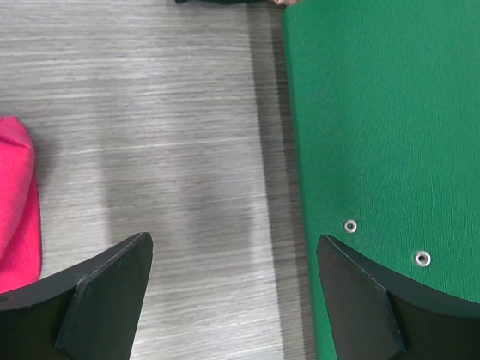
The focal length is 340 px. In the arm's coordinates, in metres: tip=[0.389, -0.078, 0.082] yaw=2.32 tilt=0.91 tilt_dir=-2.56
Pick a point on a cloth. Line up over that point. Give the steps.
Cloth: pixel (2, 246)
Where the gripper would land: (212, 232)
Offset right in the picture ≈ -0.110 m
Offset up in the picture ≈ -0.005 m
Picture right, in the arm's axes = (cos(yaw), sin(yaw)) = (cos(2.32), sin(2.32)) = (-0.681, 0.732)
Picture up, in the arm's axes = (-sin(yaw), cos(yaw)) = (-0.732, -0.681)
Move = offset right × picture right + offset up × picture up = -0.110 × (-0.681, 0.732) + (-0.005) × (-0.732, -0.681) = (0.079, -0.077) m
Goal = tip + move = (0.389, -0.078) + (0.079, -0.077) = (0.468, -0.155) m
Distance to move = √(0.079² + (-0.077)²) = 0.110 m
Lined up already (within 0.02 m)? 0.110 ≥ 0.02, so no
